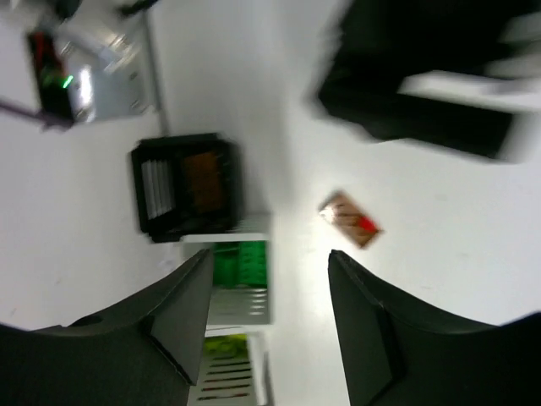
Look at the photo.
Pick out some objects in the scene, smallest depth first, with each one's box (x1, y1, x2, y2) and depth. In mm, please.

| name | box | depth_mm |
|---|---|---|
| white plastic basket | [181, 214, 272, 332] | 310 |
| white plastic basket | [188, 333, 267, 406] | 341 |
| black plastic crate | [131, 134, 243, 243] | 368 |

